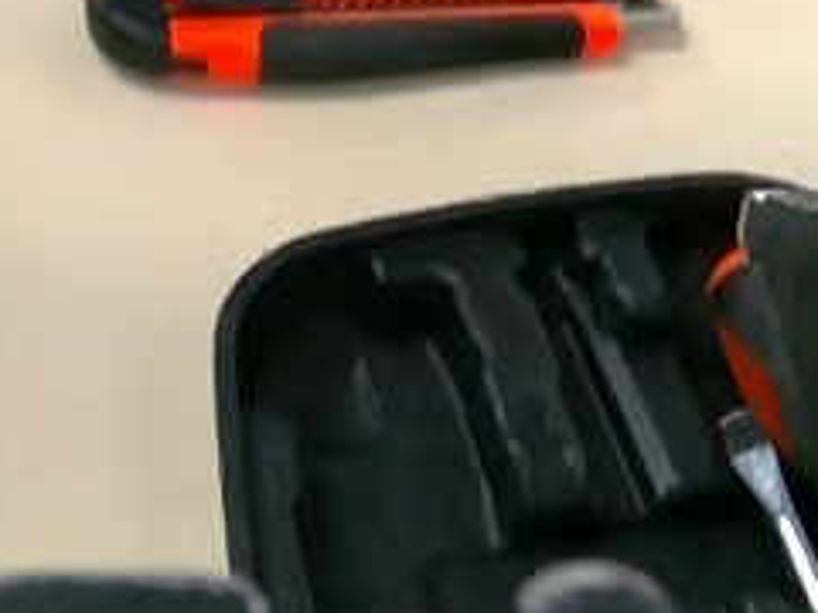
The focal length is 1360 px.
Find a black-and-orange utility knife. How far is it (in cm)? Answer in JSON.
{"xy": [230, 25], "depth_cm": 33.4}
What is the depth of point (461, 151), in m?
0.33
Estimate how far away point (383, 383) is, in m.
0.27
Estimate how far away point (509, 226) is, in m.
0.27
